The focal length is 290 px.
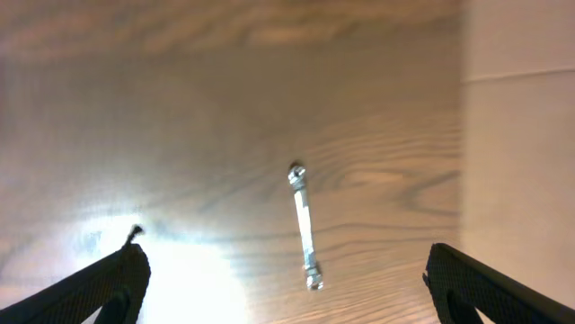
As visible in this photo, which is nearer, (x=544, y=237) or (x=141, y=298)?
(x=141, y=298)

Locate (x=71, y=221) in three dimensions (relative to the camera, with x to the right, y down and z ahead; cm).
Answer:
(-22.9, 6.6, 31.0)

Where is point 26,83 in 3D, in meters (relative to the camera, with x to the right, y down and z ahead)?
(-0.249, -0.074, 0.278)

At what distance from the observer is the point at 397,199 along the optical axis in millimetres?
386

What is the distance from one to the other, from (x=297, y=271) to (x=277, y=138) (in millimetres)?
175

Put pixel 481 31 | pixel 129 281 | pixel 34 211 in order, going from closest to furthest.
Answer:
pixel 129 281
pixel 34 211
pixel 481 31

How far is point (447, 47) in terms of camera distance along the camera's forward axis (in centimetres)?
35.8

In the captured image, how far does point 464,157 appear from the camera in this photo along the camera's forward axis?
39.4cm

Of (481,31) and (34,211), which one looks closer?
(34,211)

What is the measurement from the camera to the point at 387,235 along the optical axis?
0.393m

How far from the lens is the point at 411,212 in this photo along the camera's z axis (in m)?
0.394

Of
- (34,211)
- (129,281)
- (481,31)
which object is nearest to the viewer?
(129,281)

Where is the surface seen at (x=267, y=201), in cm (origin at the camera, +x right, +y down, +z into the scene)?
(-2.1, 4.8, 35.0)

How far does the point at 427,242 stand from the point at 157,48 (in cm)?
41.8

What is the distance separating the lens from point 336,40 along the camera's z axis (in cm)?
33.0

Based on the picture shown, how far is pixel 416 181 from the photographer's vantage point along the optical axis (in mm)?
386

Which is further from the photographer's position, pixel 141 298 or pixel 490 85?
pixel 490 85

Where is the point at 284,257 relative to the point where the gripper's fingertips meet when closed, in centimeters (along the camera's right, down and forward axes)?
(0.0, 8.8, 27.4)

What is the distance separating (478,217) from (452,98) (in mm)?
164

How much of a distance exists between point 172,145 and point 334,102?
18.9 centimetres

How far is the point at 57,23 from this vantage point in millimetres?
274

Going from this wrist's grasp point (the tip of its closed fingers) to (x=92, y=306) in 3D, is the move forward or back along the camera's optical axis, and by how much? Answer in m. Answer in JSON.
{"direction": "back", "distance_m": 0.023}

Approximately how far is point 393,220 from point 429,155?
98 mm

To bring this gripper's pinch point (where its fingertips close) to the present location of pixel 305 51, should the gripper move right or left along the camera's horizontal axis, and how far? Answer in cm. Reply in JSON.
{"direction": "right", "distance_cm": 2.4}

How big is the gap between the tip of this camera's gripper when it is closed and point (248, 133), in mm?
247

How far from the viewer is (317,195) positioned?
36.1cm

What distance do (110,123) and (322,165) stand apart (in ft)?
0.777
